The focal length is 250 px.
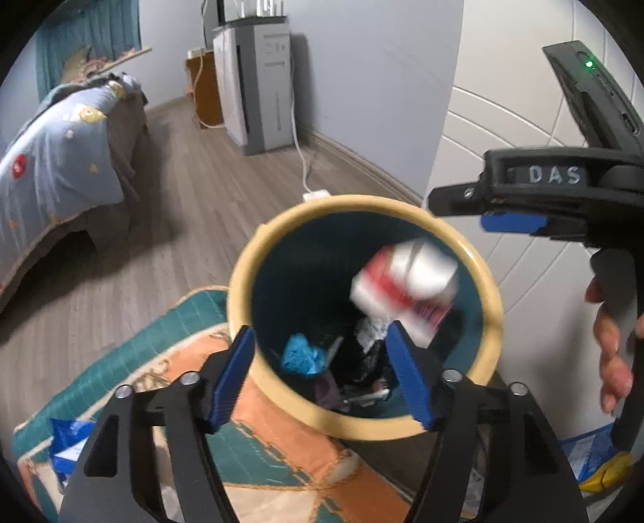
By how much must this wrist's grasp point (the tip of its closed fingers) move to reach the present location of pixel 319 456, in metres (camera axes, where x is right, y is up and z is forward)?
(-0.002, -0.104, 0.011)

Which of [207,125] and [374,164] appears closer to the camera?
[374,164]

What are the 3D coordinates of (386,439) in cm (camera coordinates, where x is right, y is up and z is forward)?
(4.1, -11.4, 12.9)

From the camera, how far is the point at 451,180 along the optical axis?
35.5 cm

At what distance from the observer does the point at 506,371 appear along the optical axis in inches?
14.07

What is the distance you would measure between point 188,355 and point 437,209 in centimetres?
22.0

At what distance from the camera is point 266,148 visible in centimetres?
95.3

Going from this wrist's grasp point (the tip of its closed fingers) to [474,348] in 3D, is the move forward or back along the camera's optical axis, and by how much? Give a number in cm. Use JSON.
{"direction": "forward", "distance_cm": 5.7}

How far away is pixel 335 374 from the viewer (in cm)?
38.2

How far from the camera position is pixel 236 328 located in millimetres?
180

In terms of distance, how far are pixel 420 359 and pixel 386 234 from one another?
0.24 meters

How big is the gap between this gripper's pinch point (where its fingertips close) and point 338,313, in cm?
29.0

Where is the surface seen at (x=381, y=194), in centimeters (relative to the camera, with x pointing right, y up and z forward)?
(18.3, 22.1, 73.4)

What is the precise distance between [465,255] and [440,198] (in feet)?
0.47

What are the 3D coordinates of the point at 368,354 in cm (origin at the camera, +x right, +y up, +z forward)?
(7.0, -13.5, 35.6)

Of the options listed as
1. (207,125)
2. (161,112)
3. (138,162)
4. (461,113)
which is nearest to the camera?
(461,113)

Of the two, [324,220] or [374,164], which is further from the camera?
[374,164]

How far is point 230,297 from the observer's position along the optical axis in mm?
198

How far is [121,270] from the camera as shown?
1.779 ft

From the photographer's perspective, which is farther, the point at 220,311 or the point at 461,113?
the point at 461,113

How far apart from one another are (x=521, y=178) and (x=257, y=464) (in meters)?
0.23

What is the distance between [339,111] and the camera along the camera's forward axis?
2.398 ft

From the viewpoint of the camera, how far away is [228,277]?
54.0 cm

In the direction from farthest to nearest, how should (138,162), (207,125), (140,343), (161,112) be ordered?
(161,112)
(207,125)
(138,162)
(140,343)

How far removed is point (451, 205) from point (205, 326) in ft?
0.70

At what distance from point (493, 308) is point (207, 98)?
1.62m

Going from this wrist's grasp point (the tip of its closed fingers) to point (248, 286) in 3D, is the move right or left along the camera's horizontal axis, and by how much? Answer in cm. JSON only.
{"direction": "left", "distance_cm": 6.5}
